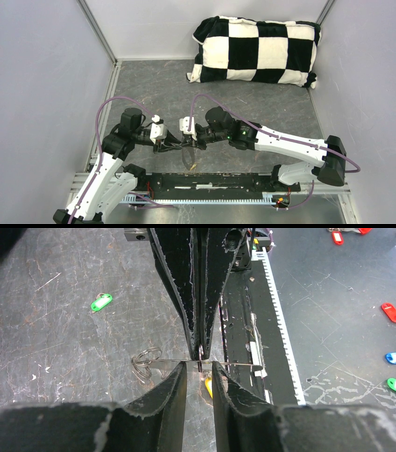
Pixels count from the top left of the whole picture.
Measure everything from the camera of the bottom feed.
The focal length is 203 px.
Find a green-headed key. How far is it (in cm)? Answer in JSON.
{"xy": [101, 302], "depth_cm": 43.2}
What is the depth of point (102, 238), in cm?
52.7
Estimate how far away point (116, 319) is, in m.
0.418
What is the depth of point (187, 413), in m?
0.337
